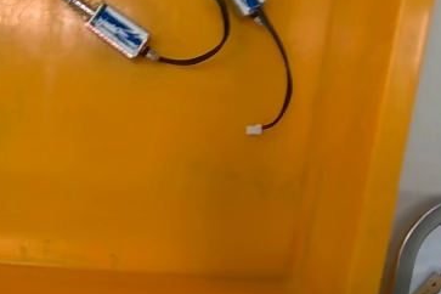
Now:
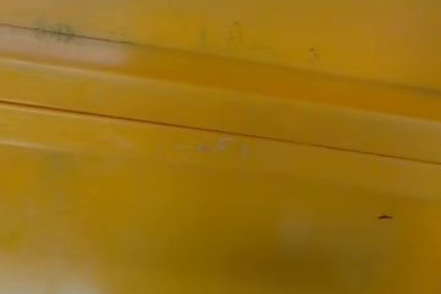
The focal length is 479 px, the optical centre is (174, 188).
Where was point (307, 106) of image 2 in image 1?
out of view
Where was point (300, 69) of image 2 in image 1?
[106, 270]
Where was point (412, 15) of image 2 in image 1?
[188, 224]
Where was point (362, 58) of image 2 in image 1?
[155, 258]
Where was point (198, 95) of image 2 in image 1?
out of view
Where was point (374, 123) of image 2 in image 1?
out of view
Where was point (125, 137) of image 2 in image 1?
out of view
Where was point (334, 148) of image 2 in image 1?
out of view
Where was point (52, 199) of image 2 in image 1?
out of view
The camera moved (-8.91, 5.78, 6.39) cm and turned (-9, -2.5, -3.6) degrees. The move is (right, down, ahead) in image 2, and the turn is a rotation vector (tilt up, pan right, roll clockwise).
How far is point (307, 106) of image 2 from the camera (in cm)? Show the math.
Same point in image 1: out of view, so can't triangulate
Depth ≈ 16.7 cm
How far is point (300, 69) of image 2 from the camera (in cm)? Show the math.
Same point in image 1: (106, 270)
Lens distortion: small
Corrected for the turn = (106, 270) rotated by (9, 2.5, 3.6) degrees = (125, 190)
Disparity in x = 125 - 300 = -175 px
Pixels from centre = 125 - 174 = -49 px
Depth = (focal length · move right - pixels from centre · move ahead) / disparity = (479 · (-8.91) - (-49) · 6.39) / (-175) = (-4267.89 - (-313.11)) / (-175) = -3954.78 / (-175) = 22.6 cm
